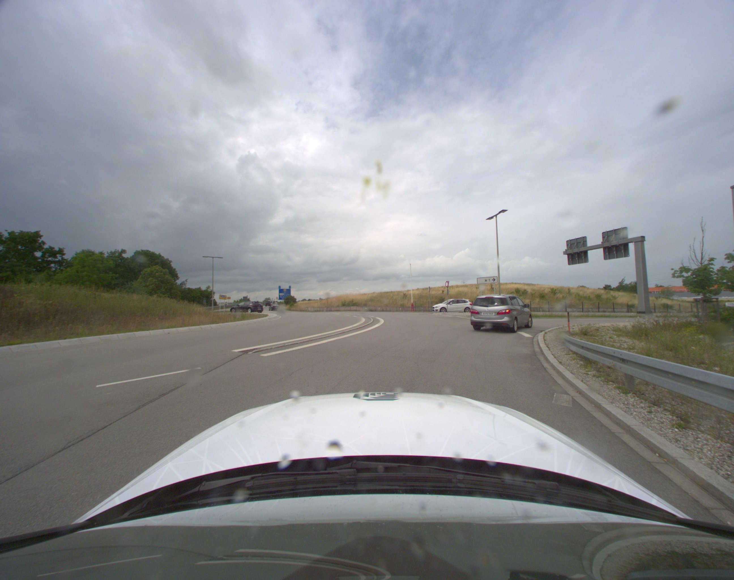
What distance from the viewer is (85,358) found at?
7357 millimetres

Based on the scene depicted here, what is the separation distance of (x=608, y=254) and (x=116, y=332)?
4027cm

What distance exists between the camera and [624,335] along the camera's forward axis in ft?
36.5

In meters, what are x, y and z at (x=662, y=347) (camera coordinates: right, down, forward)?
(8.17, 1.63, 7.73)

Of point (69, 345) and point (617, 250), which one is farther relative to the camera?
point (617, 250)

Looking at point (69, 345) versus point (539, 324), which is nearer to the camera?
point (69, 345)

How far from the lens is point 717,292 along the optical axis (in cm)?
1307

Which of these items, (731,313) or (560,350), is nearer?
(560,350)

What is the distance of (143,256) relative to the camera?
2323 inches

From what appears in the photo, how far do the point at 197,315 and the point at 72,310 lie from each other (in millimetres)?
6822

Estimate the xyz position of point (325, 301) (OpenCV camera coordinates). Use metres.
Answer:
(-8.86, 2.42, 52.35)

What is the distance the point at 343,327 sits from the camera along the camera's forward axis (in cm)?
1402

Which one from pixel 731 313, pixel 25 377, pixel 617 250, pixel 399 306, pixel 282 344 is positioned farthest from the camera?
pixel 399 306

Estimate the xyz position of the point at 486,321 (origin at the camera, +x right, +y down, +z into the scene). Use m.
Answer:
(4.58, 1.31, 11.04)

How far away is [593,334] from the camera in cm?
1103

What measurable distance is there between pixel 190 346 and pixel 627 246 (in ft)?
121

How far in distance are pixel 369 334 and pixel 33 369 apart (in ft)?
29.8

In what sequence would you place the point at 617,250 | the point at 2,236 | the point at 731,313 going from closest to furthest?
the point at 731,313 < the point at 617,250 < the point at 2,236

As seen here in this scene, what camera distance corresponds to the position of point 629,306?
45856 millimetres

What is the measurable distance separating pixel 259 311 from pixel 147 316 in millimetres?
14084

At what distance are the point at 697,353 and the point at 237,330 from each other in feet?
50.9

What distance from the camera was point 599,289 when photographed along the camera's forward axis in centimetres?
6533

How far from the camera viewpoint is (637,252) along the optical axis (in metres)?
25.9
